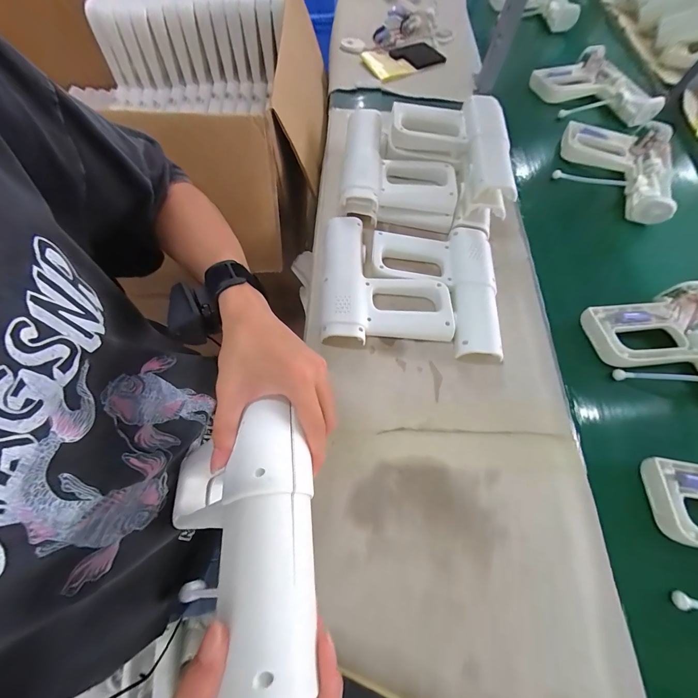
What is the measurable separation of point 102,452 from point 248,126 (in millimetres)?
426

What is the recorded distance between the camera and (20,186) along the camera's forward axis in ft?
0.679

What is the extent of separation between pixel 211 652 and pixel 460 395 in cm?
33.6

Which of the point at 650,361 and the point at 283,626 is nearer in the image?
the point at 283,626

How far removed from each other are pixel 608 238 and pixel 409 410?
501 millimetres

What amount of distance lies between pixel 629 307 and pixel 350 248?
1.338 feet

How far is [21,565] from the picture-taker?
0.192m

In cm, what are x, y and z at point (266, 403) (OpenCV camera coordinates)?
(-6.8, 4.5, 25.6)

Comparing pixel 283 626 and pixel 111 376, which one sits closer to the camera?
pixel 283 626

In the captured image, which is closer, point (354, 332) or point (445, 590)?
point (445, 590)

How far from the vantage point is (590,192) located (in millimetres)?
585

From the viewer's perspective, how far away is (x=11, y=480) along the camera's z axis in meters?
0.188

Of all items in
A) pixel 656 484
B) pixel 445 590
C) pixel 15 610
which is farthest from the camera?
pixel 656 484

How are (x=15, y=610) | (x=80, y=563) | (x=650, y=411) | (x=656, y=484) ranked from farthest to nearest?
(x=650, y=411) > (x=656, y=484) > (x=80, y=563) > (x=15, y=610)

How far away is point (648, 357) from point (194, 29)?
0.952m

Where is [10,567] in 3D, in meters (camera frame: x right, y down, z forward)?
(-0.204, 0.132, 0.186)

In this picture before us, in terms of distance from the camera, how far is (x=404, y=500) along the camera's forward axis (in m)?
0.350

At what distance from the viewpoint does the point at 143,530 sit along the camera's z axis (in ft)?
0.995

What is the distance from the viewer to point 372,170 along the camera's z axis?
1.611 ft

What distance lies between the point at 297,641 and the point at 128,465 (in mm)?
200

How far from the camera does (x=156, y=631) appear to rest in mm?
323

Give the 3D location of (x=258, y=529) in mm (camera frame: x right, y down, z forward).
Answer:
(-61, 121, 207)

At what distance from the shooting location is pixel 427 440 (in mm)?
377
